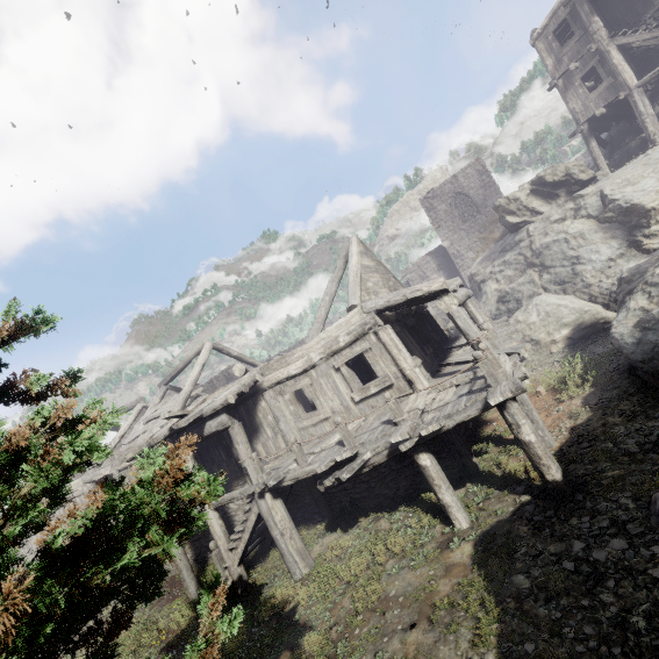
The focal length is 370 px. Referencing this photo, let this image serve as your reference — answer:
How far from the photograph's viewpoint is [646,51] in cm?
1923

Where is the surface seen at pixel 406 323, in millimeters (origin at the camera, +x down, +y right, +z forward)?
(-193, 2780, 13599)

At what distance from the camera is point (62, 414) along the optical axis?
3.03 metres

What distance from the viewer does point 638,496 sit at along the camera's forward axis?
6.41 meters

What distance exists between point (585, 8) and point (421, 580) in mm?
25519

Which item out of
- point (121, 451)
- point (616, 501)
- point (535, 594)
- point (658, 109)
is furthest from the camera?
point (658, 109)

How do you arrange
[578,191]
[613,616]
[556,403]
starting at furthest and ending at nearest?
1. [578,191]
2. [556,403]
3. [613,616]

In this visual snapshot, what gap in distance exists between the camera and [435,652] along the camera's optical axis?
5.66 m

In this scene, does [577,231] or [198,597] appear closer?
[198,597]

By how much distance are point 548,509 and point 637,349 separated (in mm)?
5187

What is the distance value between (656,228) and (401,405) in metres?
12.1

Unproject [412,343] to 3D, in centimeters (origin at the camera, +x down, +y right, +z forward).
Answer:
(51, 289, 1311)

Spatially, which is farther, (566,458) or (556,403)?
(556,403)

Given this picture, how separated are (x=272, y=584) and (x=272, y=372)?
6.35m

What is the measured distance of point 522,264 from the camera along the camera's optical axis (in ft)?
64.1

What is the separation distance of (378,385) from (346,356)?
50.6 inches

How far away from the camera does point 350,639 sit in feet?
22.6

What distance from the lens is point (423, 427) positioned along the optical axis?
8.08 m

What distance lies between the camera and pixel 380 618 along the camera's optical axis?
6.97 metres

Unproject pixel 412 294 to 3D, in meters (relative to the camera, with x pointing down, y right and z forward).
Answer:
(-0.94, 2.25, 10.27)

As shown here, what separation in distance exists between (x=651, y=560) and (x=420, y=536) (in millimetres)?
4624

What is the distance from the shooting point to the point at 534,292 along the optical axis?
1860 centimetres

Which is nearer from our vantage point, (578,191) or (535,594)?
(535,594)
